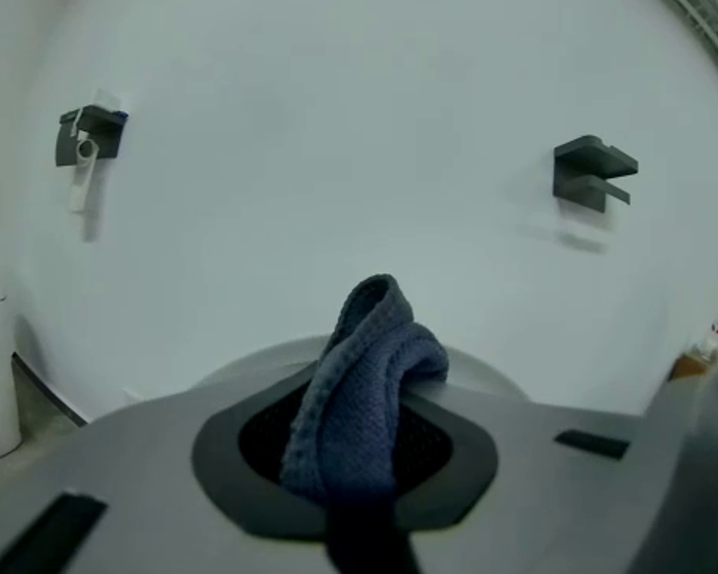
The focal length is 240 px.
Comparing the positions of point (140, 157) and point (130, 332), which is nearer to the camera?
point (140, 157)

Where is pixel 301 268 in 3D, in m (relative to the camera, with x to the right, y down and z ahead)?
(-0.098, -0.031, 0.392)

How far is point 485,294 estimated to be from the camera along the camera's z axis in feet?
1.33

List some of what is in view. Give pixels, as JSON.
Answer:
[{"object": "cloth", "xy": [369, 362]}]

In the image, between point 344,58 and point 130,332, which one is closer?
point 344,58

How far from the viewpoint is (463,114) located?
335 mm

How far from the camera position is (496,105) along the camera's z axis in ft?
1.08

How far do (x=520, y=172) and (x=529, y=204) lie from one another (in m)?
0.06

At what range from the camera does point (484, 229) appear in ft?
1.25

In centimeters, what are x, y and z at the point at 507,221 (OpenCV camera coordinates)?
(26.8, -11.0, 37.7)

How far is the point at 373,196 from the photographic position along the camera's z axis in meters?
0.37

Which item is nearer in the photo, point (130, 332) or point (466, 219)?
point (466, 219)

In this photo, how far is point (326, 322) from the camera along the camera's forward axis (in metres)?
0.41

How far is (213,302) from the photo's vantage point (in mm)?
406

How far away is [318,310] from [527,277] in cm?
39.2

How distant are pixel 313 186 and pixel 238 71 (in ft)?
0.97

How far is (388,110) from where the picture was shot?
0.33 m

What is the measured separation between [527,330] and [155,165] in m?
0.83
